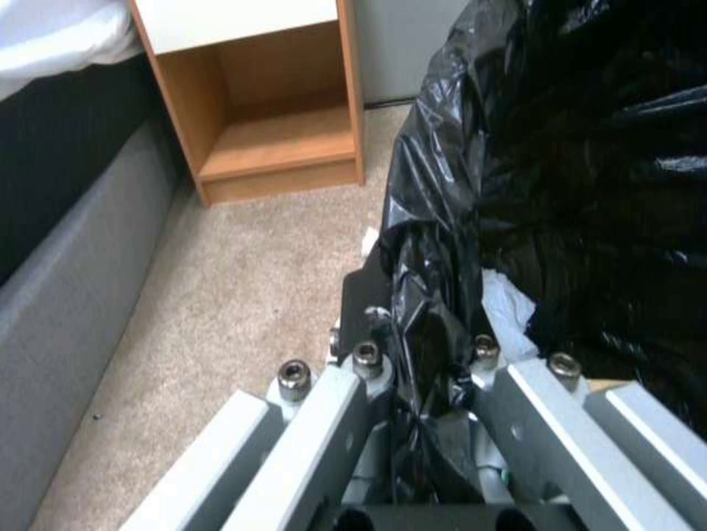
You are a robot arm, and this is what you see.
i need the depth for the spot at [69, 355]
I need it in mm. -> 529 millimetres
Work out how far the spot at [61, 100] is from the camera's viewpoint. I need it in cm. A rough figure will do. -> 53 centimetres
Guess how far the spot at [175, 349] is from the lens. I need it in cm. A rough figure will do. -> 61 centimetres
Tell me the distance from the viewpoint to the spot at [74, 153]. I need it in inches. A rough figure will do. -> 22 inches
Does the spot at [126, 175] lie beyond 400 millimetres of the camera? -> Yes
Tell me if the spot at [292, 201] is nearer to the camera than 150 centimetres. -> Yes
